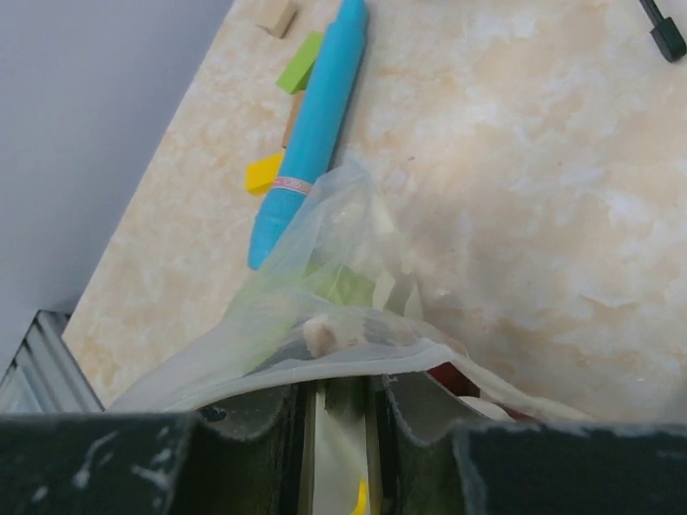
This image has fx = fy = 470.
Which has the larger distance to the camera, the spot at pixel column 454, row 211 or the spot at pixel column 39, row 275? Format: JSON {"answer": "spot at pixel column 39, row 275"}
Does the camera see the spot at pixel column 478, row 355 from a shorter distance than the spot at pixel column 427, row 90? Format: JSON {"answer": true}
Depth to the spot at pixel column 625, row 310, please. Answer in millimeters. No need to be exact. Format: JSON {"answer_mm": 231}
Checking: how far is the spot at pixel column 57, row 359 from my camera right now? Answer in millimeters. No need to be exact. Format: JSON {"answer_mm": 523}
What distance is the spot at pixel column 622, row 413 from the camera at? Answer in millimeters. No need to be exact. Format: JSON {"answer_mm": 222}
